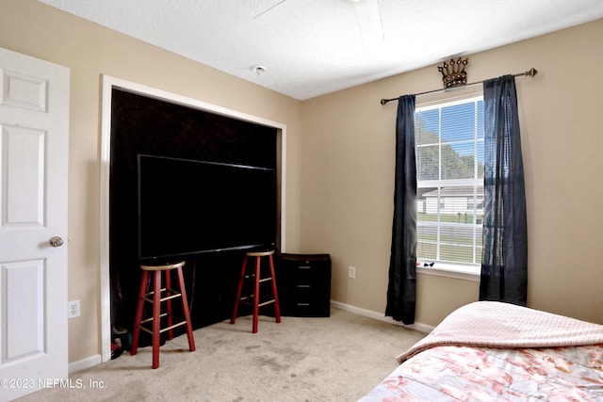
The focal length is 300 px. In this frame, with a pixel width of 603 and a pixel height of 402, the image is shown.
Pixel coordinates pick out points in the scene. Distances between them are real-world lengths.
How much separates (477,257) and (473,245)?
11 cm

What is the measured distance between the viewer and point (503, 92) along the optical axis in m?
2.37

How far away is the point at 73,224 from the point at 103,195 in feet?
0.89

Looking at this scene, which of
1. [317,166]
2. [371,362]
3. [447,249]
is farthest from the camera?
[317,166]

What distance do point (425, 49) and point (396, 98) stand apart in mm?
565

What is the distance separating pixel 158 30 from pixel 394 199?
248cm

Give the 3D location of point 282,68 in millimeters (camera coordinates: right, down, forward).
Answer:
(-189, -1298, 2926)

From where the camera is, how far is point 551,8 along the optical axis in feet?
6.43

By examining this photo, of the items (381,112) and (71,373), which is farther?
(381,112)

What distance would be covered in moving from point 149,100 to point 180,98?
26cm

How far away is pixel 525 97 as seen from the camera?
2.33m

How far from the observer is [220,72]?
2.99 m

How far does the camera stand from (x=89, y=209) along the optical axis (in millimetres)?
2186

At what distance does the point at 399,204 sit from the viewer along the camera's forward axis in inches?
114

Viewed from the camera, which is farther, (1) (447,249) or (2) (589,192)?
(1) (447,249)

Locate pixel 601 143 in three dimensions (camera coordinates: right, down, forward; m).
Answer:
(2.06, -0.39, 2.05)

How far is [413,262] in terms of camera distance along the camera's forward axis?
283 centimetres

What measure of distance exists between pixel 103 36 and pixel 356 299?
331cm

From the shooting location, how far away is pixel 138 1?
195cm

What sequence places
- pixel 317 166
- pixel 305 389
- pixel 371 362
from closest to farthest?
1. pixel 305 389
2. pixel 371 362
3. pixel 317 166

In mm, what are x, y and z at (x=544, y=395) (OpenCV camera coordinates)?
(800, 643, 988)

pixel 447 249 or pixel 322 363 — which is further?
pixel 447 249

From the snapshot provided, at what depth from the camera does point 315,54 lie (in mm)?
2637
